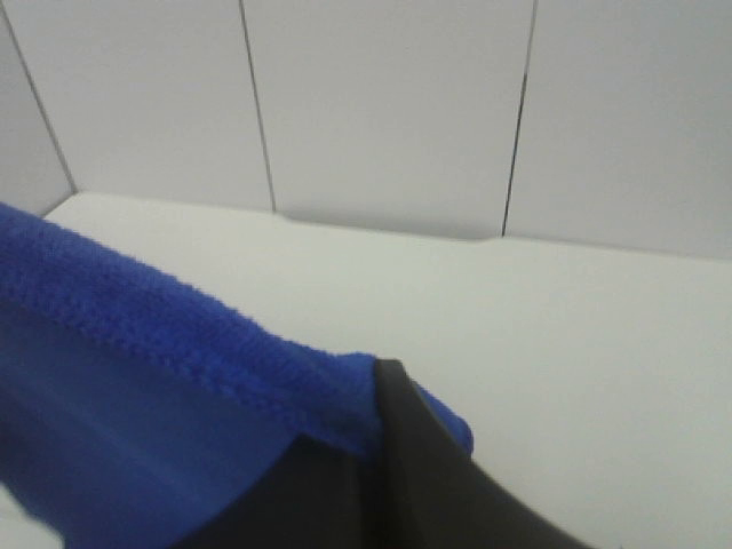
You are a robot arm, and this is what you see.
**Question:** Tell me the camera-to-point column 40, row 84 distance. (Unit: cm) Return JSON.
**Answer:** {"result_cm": 86.2}

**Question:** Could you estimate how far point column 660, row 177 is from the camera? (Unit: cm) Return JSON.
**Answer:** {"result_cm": 70.8}

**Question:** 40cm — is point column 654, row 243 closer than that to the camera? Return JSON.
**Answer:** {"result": false}

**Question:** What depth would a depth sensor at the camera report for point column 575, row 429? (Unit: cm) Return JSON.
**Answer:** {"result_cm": 60.0}

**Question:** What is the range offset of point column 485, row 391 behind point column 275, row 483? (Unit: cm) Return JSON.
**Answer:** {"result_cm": 56.7}

